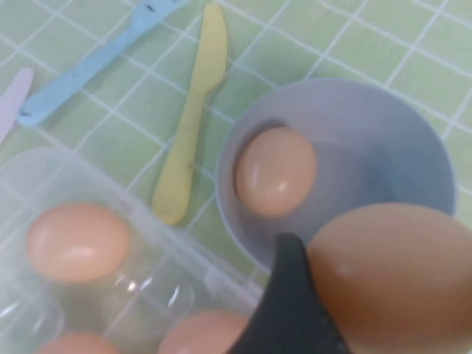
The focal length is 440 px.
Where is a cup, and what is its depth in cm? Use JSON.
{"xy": [383, 147], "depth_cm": 26.5}
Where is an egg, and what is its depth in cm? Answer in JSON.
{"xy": [391, 273], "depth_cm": 10.1}
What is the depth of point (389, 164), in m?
0.267
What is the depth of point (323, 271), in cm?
10.9
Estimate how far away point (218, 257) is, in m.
0.270
